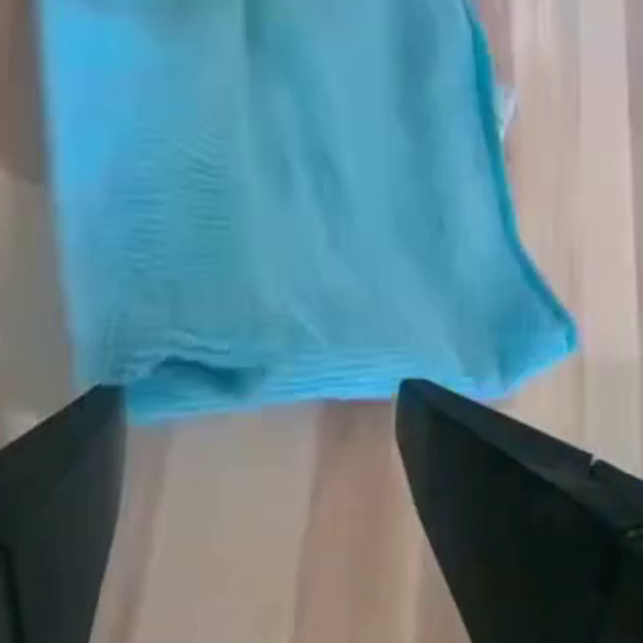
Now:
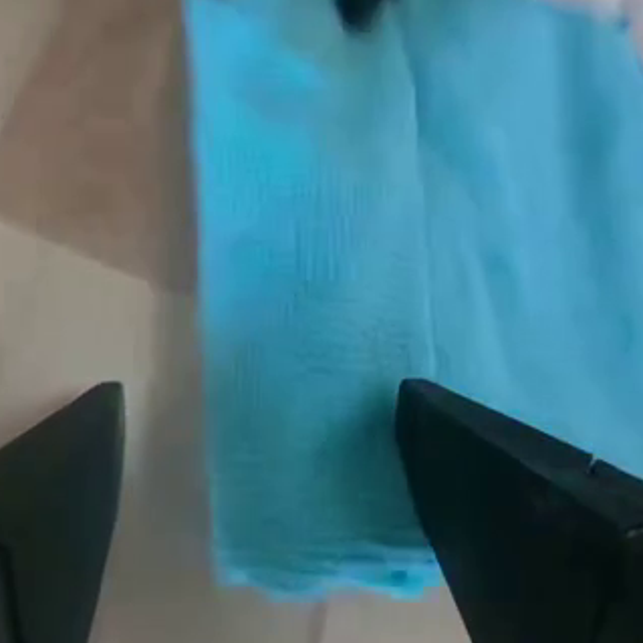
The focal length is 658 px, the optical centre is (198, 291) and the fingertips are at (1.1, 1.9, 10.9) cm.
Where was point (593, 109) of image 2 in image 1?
[415, 29]
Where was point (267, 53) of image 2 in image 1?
out of view
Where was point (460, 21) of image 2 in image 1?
out of view
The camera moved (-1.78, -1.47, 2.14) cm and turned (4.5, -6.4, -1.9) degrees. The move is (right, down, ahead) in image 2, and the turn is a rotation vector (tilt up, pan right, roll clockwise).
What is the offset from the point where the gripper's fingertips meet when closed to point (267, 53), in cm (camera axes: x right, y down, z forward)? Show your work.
Same point in image 1: out of view, so can't triangulate
Depth by eye: about 14.2 cm
Right of the camera = (x - centre x) * depth / focal length = (267 - 198) * 14.2 / 658 = 1.5 cm
Down from the camera = (y - centre y) * depth / focal length = (53 - 291) * 14.2 / 658 = -5.1 cm
From the fingertips = (right, down, depth) - fingertips = (1.5, -5.1, 14.2) - (1.1, 1.9, 10.9) = (0.4, -7.0, 3.3) cm
Would the fingertips close on that exact spot? no
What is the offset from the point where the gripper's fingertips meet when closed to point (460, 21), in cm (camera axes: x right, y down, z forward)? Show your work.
Same point in image 1: out of view, so can't triangulate
Depth by eye: about 17.3 cm
Right of the camera = (x - centre x) * depth / focal length = (460 - 198) * 17.3 / 658 = 6.9 cm
Down from the camera = (y - centre y) * depth / focal length = (21 - 291) * 17.3 / 658 = -7.1 cm
From the fingertips = (right, down, depth) - fingertips = (6.9, -7.1, 17.3) - (1.1, 1.9, 10.9) = (5.8, -9.0, 6.4) cm
Would the fingertips close on that exact spot? no
